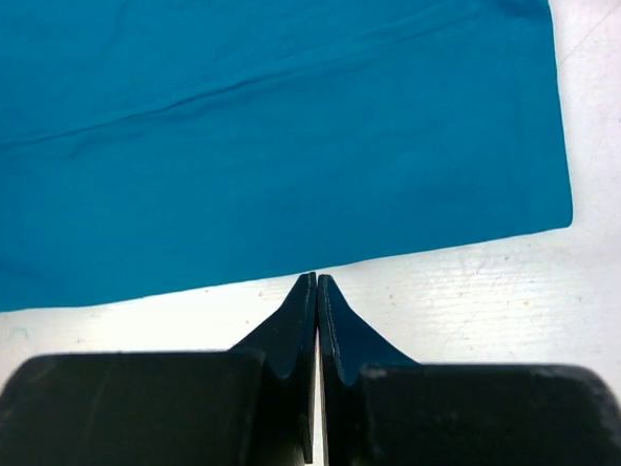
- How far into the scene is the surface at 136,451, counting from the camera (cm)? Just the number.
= 3
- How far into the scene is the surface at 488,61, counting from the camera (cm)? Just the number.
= 21
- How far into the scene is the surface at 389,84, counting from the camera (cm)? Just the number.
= 22
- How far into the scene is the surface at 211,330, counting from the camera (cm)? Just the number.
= 26
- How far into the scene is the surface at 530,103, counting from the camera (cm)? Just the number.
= 21
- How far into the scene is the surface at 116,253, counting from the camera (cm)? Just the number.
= 26
